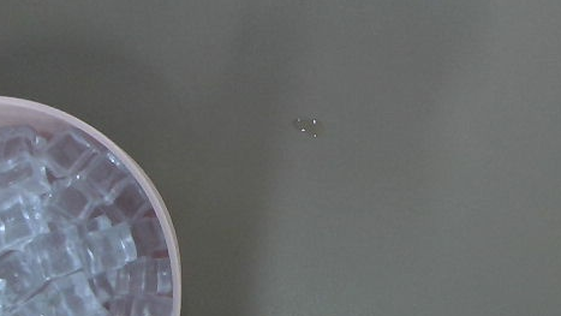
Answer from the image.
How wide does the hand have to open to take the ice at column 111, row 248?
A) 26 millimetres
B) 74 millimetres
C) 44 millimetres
A) 26 millimetres
